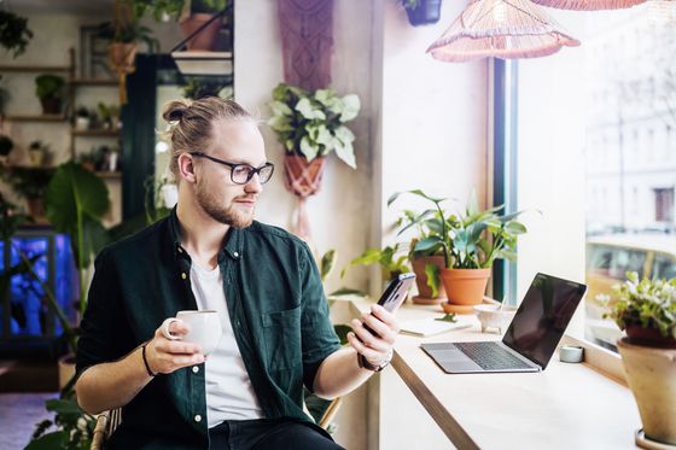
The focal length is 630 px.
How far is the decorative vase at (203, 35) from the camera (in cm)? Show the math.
Opposite edges: (180, 23), (222, 23)
Real span ≈ 19.7 cm
Span in pixels = 222 - 180 = 42 px
Distance from the camera = focal length × real span / span in pixels = 630 × 19.7 / 42 = 295.5 cm
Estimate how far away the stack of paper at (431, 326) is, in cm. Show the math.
Opposite edges: (400, 325), (471, 325)
Real span ≈ 22.9 cm
Span in pixels = 471 - 400 = 71 px
Distance from the camera = focal length × real span / span in pixels = 630 × 22.9 / 71 = 203.2 cm
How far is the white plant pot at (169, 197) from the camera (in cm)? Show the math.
Opposite edges: (168, 183), (168, 208)
Real span ≈ 10.5 cm
Span in pixels = 208 - 183 = 25 px
Distance from the camera = focal length × real span / span in pixels = 630 × 10.5 / 25 = 264.6 cm
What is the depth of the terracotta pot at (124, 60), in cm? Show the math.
Opposite edges: (123, 42), (123, 73)
Real span ≈ 19.1 cm
Span in pixels = 73 - 42 = 31 px
Distance from the camera = focal length × real span / span in pixels = 630 × 19.1 / 31 = 388.2 cm
